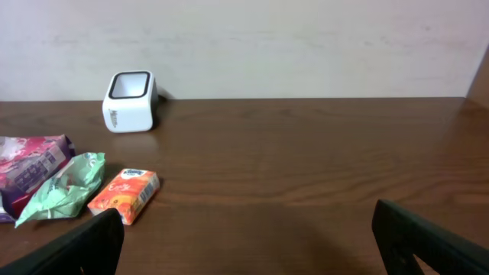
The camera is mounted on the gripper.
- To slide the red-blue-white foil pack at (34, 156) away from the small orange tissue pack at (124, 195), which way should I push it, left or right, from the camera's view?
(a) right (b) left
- (b)
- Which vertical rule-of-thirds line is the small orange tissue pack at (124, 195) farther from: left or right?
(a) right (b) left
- (a)
